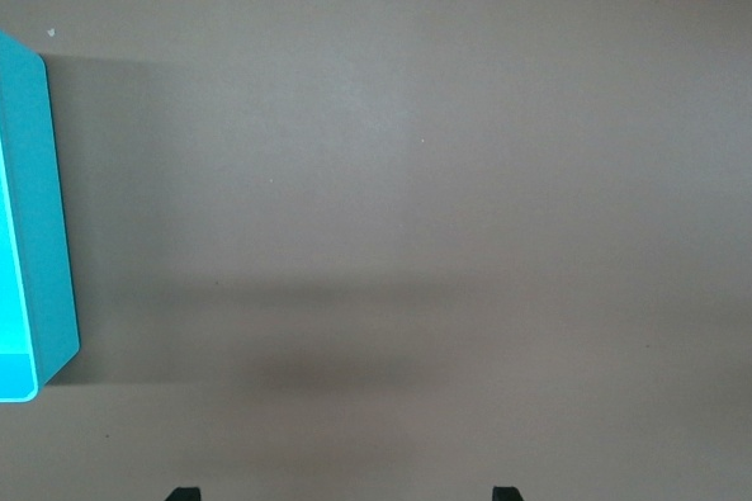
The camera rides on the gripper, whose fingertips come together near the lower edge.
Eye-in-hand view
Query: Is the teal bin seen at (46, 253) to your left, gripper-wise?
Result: yes
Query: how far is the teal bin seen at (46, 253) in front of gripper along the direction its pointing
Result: approx. 30.6 centimeters
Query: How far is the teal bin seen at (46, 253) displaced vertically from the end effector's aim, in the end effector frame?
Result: 9.0 centimeters up
